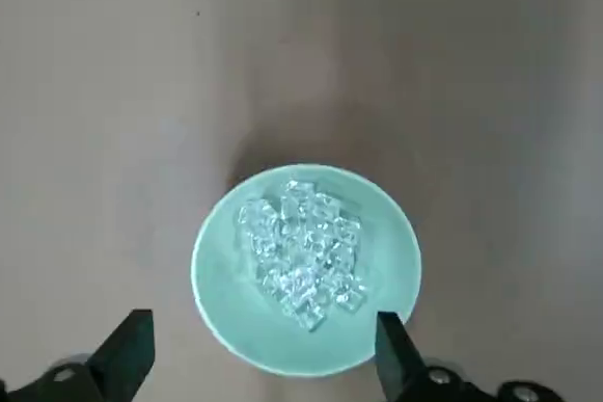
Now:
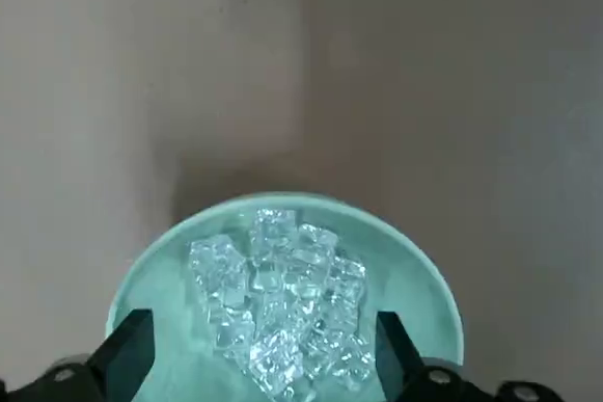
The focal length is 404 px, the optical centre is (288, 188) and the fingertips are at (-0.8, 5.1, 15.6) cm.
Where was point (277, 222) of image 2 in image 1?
[300, 191]
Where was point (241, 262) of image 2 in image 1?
[274, 218]
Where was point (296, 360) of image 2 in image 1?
[311, 289]
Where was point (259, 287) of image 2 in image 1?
[286, 235]
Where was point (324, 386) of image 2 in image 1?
[329, 308]
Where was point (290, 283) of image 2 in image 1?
[308, 233]
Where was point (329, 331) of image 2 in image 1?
[334, 269]
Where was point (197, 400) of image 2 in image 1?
[242, 314]
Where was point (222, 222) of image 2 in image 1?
[263, 188]
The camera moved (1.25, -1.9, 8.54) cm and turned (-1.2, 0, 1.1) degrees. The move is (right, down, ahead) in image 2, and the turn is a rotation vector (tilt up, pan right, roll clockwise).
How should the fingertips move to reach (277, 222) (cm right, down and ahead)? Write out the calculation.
Same point in image 1: (300, 191)
Lens distortion: small
Without the rotation = (300, 191) rotated by (1.2, 0, -1.1) degrees = (300, 182)
Disparity in y = 182 - 222 = -40 px
Pixels from centre = 182 - 188 = -6 px
Depth = (focal length * move down - pixels from centre * move ahead) / disparity = (404 * (-1.9) - (-6) * 8.54) / (-40) = (-767.6 - (-51.24)) / (-40) = -716.36 / (-40) = 17.9 cm
Right of the camera = (x - centre x) * depth / focal length = (277 - 288) * 17.9 / 404 = -0.5 cm
Down from the camera = (y - centre y) * depth / focal length = (222 - 188) * 17.9 / 404 = 1.5 cm
From the fingertips = (right, down, depth) - fingertips = (-0.5, 1.5, 17.9) - (-0.8, 5.1, 15.6) = (0.3, -3.6, 2.3) cm
Between the fingers? no
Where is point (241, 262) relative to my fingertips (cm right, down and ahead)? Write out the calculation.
Same point in image 1: (274, 218)
Lens distortion: small
Without the rotation = (274, 218) rotated by (1.2, 0, -1.1) degrees = (275, 210)
Disparity in y = 210 - 262 = -52 px
Pixels from centre = 210 - 188 = 22 px
Depth = (focal length * move down - pixels from centre * move ahead) / disparity = (404 * (-1.9) - 22 * 8.54) / (-52) = (-767.6 - 187.88) / (-52) = -955.48 / (-52) = 18.4 cm
Right of the camera = (x - centre x) * depth / focal length = (241 - 288) * 18.4 / 404 = -2.1 cm
Down from the camera = (y - centre y) * depth / focal length = (262 - 188) * 18.4 / 404 = 3.4 cm
From the fingertips = (right, down, depth) - fingertips = (-2.1, 3.4, 18.4) - (-0.8, 5.1, 15.6) = (-1.3, -1.7, 2.8) cm
Between the fingers? no
